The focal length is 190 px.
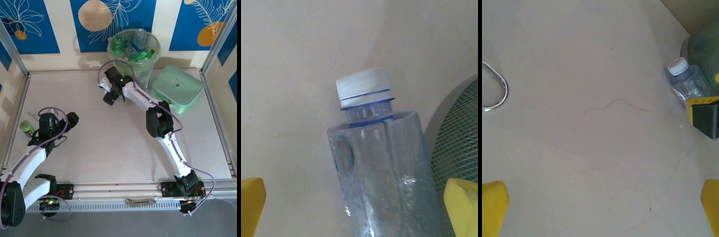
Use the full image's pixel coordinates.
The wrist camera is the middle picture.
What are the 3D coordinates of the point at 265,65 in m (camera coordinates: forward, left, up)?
(0.124, 0.061, 0.035)

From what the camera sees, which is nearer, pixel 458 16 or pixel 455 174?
pixel 455 174

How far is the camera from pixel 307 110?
0.436 ft

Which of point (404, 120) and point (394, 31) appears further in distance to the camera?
point (394, 31)

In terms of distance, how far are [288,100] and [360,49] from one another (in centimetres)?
6.4

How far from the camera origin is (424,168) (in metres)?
0.105

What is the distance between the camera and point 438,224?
0.113 m

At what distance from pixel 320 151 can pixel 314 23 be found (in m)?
0.090

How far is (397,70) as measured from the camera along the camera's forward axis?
0.508ft

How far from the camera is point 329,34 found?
0.450ft

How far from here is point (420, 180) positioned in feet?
0.336

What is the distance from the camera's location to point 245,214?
7.7 centimetres

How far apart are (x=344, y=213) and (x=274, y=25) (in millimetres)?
141

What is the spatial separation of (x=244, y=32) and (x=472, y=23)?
0.189 m

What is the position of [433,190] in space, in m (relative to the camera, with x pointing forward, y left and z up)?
(0.111, -0.042, -0.041)

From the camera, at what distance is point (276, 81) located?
12.6cm

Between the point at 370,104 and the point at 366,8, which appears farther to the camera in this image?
the point at 366,8
